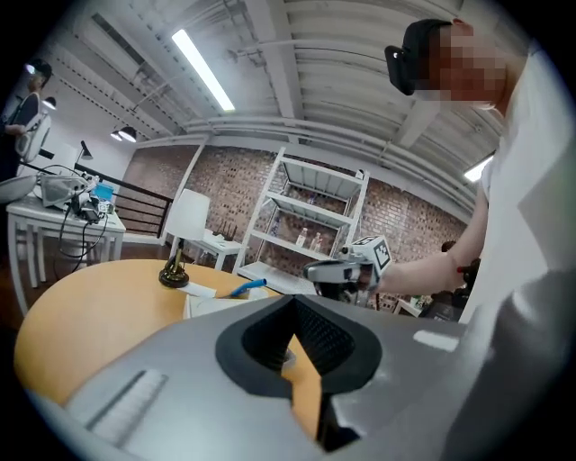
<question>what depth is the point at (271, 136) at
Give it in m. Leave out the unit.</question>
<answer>2.158</answer>
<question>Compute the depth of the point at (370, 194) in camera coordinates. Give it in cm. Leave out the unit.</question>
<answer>183.4</answer>
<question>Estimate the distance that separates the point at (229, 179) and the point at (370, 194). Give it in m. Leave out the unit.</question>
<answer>2.324</answer>
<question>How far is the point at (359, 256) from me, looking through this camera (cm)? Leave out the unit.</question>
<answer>26.0</answer>
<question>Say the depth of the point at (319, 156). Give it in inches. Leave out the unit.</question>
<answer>79.8</answer>
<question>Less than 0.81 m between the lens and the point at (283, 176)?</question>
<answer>No</answer>
